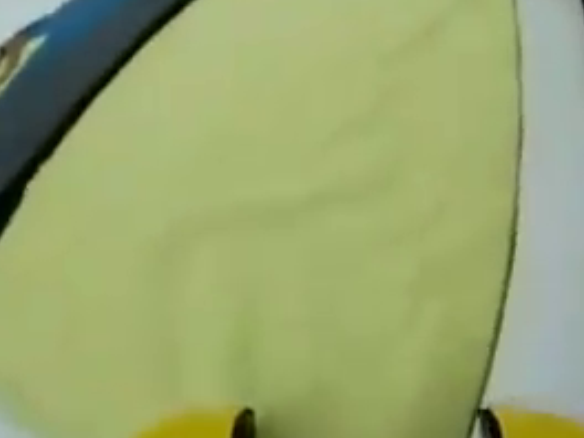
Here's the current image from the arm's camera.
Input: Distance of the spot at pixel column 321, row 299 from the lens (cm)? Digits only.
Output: 15
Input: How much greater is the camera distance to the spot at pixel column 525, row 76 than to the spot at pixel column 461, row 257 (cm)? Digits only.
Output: 5
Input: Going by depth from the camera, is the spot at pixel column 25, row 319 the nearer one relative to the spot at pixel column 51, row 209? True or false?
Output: true
